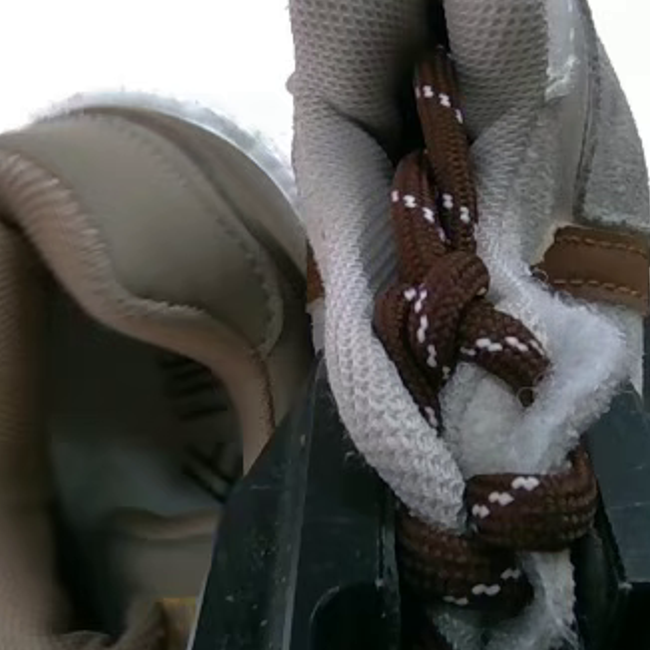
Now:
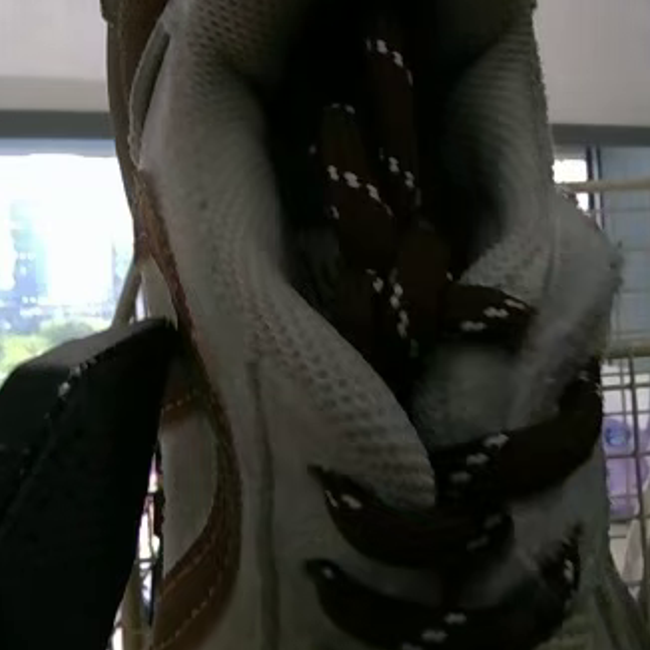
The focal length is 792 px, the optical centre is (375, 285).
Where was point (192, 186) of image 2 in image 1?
moved
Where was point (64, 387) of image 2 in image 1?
on the gripper
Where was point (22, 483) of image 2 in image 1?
on the gripper
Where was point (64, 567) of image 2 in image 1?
on the gripper
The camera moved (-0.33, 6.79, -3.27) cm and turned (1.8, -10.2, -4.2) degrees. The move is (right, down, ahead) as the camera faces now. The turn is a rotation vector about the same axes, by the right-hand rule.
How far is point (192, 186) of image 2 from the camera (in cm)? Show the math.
Match in image 1: it moved, so can't triangulate
Depth by eye ≈ 8.0 cm
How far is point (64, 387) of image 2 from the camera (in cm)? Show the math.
Match in image 1: it moves with the camera, so can't triangulate
Depth by eye ≈ 7.5 cm
